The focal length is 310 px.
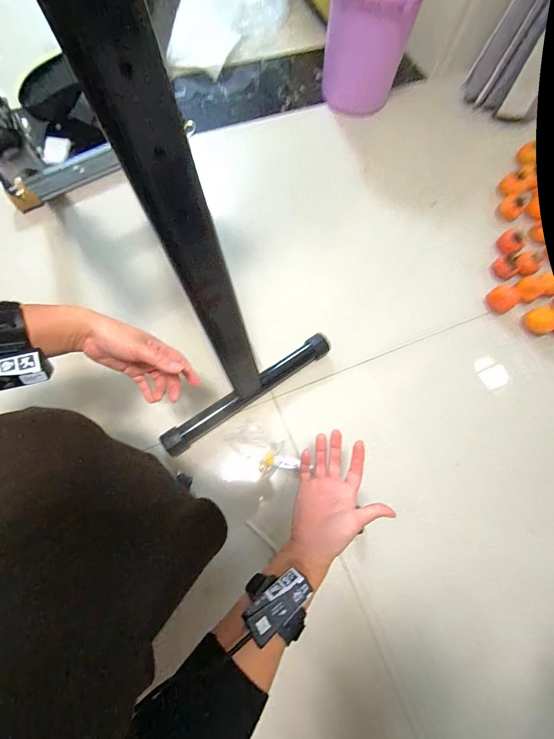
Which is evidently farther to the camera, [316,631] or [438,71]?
[438,71]

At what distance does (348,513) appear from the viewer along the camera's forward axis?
1.300ft

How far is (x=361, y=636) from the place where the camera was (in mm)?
777

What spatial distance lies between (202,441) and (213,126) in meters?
0.90

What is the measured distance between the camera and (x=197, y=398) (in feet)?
2.27

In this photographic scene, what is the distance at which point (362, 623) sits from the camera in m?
0.80

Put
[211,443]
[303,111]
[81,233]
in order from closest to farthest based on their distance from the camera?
[211,443], [81,233], [303,111]

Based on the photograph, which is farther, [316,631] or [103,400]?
[316,631]

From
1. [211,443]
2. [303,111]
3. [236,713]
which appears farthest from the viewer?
[303,111]

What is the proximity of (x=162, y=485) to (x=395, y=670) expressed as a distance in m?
0.75

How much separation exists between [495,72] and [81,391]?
1346 millimetres

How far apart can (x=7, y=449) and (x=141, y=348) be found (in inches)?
6.81

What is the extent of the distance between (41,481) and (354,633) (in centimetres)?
83.4

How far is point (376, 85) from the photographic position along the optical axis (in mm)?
850

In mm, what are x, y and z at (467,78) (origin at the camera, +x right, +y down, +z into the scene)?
(584, -892, 964)

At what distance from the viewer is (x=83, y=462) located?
14.24 inches

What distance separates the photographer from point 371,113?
92.2 centimetres

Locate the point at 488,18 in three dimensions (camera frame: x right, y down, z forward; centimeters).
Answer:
(60.2, -99.8, 89.3)

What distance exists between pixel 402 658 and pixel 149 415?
79.5cm

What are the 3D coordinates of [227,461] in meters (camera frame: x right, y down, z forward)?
(-0.100, 0.186, 0.635)

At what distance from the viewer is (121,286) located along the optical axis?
81.5cm

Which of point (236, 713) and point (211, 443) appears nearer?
point (236, 713)

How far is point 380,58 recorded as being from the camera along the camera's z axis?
2.590 ft
